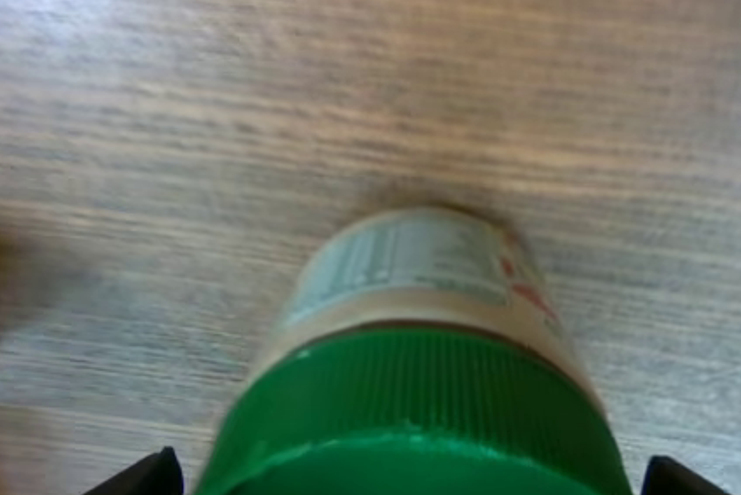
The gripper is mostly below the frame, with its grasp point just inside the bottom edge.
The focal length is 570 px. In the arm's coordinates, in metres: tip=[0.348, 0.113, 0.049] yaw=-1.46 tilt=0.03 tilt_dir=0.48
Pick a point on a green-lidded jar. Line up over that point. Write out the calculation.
Green-lidded jar: at (413, 471)
Spot straight below the gripper: (413, 320)
Offset right in the picture ≈ 0.002 m
Offset up in the picture ≈ 0.024 m (measured in the arm's xy plane; from this camera angle, the point appears below the landing spot)
Picture right, in the arm's axes = (cos(yaw), sin(yaw)) = (cos(-1.46), sin(-1.46)) = (0.111, -0.994)
Picture up, in the arm's axes = (-sin(yaw), cos(yaw)) = (0.994, 0.111)
Move = offset right × picture right + offset up × picture up = 0.002 × (0.111, -0.994) + 0.024 × (0.994, 0.111) = (0.024, 0.001) m
Goal = tip + move = (0.348, 0.113) + (0.024, 0.001) = (0.372, 0.114) m
Length of the move = √(0.024² + 0.001²) = 0.024 m
Lined up before the move (within 0.02 m)? 0.024 ≥ 0.02, so no
